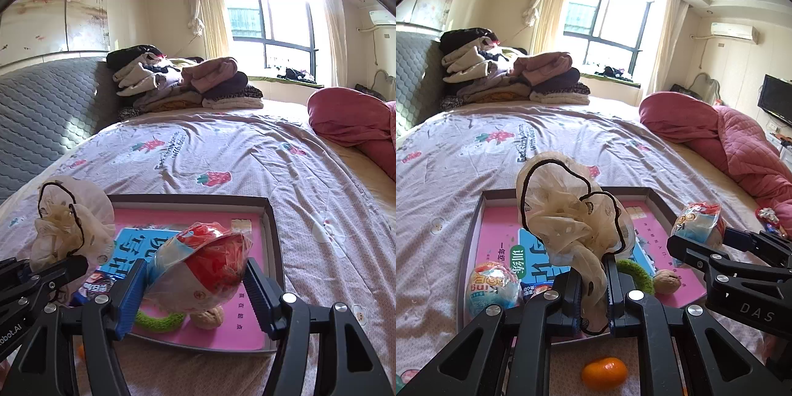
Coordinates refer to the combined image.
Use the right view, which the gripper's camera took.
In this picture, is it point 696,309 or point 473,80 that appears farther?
point 473,80

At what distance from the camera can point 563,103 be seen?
1.05 m

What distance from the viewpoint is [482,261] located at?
198 millimetres

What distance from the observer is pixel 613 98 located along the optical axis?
2.68m

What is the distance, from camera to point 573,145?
517 millimetres

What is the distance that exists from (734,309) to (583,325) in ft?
0.28

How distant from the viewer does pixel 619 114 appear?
1.00 meters

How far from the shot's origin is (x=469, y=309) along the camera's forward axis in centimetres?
11.9

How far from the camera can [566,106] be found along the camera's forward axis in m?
1.01

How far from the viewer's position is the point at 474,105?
0.84 meters

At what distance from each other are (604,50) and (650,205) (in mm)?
3552

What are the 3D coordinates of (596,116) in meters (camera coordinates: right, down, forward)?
(0.010, -0.351, 0.769)

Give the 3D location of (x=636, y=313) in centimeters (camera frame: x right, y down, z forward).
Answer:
(1.8, 4.8, 6.7)

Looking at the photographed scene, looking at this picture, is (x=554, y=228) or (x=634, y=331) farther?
(x=554, y=228)

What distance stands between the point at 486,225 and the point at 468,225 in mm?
30

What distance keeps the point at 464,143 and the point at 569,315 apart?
1.749 ft

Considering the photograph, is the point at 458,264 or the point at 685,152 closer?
the point at 458,264
